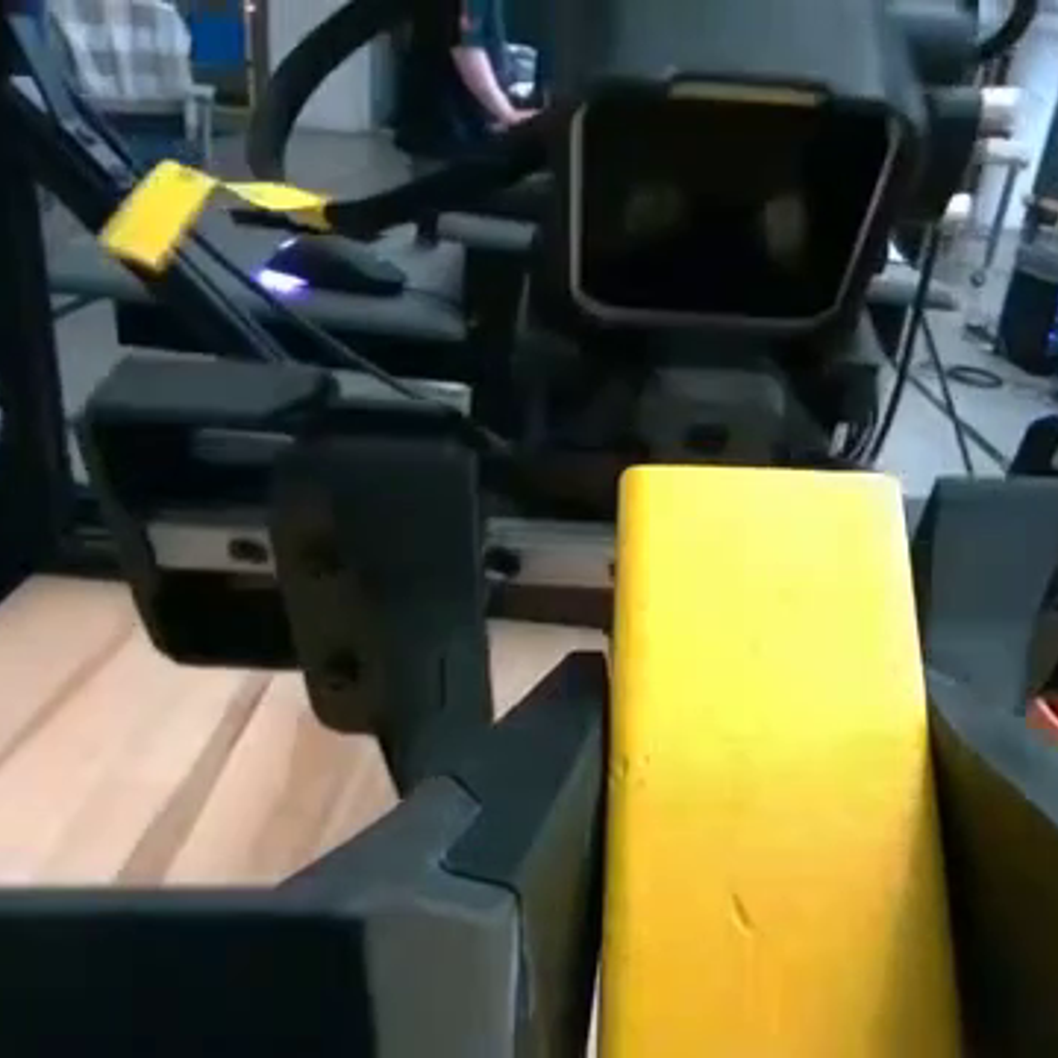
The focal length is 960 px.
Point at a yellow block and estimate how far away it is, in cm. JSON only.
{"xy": [777, 915], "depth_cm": 8.0}
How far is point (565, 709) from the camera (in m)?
0.089
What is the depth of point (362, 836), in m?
0.065
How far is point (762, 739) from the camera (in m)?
0.086
